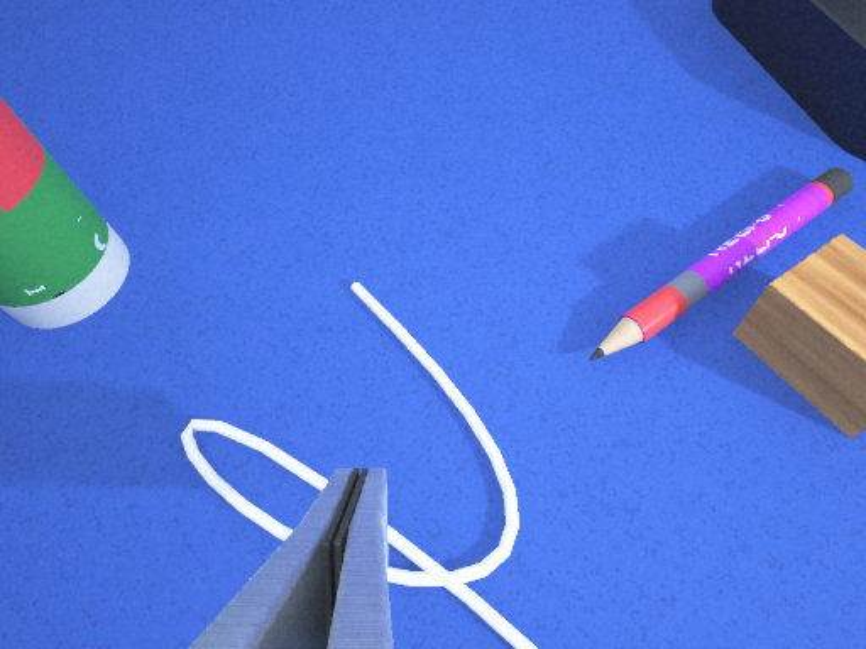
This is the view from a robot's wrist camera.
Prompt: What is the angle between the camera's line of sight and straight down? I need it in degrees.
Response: 31 deg

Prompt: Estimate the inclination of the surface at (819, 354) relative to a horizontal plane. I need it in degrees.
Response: 90 deg

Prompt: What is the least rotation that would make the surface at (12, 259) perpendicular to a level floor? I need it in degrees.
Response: 0 deg

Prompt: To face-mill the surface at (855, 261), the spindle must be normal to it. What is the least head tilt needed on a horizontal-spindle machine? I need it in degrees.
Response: 90 deg

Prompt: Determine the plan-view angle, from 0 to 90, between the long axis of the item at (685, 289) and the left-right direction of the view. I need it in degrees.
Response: 35 deg

